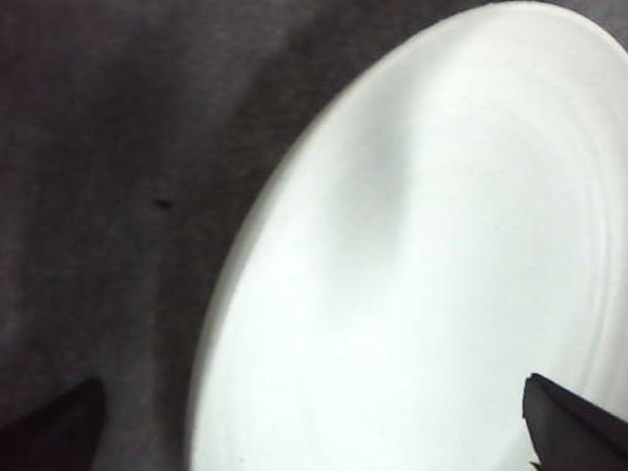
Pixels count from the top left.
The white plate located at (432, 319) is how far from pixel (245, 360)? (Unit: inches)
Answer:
That's roughly 2.7 inches.
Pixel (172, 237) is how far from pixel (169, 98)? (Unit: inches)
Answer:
That's roughly 1.2 inches.
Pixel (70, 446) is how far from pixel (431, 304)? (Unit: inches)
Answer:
That's roughly 4.5 inches.
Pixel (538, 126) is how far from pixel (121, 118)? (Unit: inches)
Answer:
That's roughly 5.4 inches.
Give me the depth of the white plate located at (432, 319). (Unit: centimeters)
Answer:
It's roughly 18.5 centimeters from the lens.
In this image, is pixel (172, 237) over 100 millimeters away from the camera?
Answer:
yes
